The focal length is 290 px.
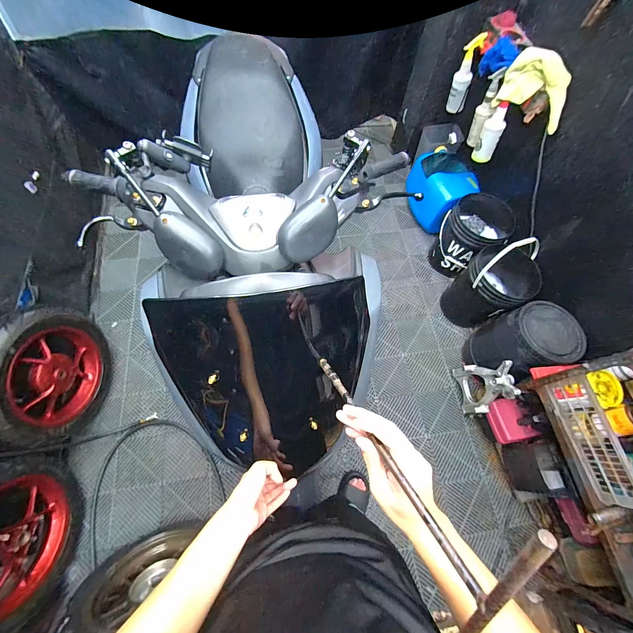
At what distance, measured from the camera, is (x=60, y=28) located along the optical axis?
1.307 metres

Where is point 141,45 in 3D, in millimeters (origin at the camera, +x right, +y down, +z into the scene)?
(-848, -1314, 1432)

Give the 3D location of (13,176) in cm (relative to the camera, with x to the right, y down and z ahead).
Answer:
(-115.4, -53.4, 112.2)

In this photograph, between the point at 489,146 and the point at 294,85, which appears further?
the point at 489,146

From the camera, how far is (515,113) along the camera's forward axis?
48.81 inches

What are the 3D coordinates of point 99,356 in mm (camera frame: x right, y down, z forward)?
(-959, 179, 1306)

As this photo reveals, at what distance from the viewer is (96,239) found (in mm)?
1657

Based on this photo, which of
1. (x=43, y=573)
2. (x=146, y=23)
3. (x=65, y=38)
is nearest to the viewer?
(x=43, y=573)

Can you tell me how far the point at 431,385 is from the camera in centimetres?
145.6

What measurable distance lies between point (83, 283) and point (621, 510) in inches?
90.33

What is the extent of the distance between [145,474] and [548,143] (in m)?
2.169

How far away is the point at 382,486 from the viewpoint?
334mm

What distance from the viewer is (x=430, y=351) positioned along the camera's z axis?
4.995 ft

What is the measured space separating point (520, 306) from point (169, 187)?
1356mm

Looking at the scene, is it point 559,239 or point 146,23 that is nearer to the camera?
point 559,239

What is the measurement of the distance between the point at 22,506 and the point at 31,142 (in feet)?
4.591

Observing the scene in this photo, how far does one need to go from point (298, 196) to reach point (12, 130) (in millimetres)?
1366

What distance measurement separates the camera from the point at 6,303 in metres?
1.073

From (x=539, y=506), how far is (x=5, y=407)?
2000 mm

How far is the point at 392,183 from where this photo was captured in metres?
1.967

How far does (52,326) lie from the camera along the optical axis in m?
1.106

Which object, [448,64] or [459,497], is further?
[448,64]

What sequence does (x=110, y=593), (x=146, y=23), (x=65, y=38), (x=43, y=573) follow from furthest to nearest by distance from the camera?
(x=146, y=23), (x=65, y=38), (x=43, y=573), (x=110, y=593)
